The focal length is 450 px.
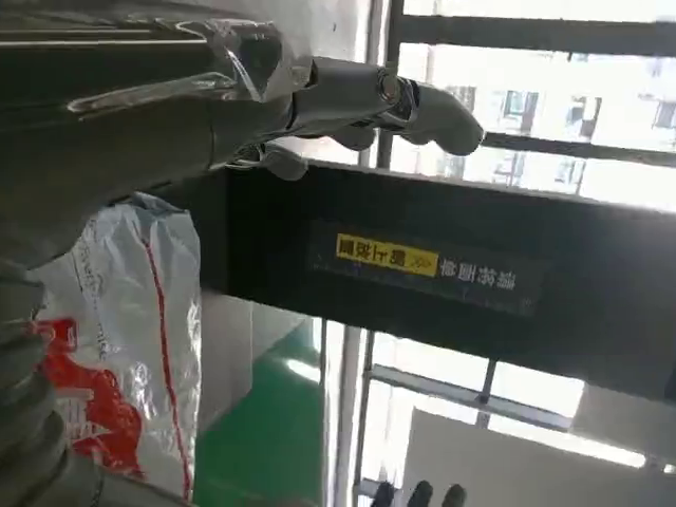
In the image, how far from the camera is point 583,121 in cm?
206.0

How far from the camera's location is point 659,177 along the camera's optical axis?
196.8 centimetres

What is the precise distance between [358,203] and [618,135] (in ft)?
6.925

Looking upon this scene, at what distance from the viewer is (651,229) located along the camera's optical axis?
31.5 cm

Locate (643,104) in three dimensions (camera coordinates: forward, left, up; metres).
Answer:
(1.895, -1.349, 0.661)

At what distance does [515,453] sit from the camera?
2.278 meters

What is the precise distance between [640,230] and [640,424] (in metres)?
2.006

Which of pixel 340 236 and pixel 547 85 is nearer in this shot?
pixel 340 236

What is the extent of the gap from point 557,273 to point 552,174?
219.0 cm

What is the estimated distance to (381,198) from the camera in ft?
1.283

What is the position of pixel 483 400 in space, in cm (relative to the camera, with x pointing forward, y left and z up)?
(261.1, -85.9, -87.1)

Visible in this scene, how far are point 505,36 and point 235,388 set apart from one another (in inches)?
79.92

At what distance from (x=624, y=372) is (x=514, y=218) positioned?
153 mm

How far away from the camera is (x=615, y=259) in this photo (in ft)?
1.080

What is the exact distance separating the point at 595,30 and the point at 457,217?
1.970m

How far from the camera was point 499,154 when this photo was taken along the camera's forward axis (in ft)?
7.866

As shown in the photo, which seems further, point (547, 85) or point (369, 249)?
point (547, 85)

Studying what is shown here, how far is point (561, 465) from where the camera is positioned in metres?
2.192

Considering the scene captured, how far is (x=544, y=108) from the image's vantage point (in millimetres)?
2119

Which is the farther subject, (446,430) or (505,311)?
(446,430)

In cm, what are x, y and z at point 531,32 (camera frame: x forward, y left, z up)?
(192.5, -85.1, 97.3)
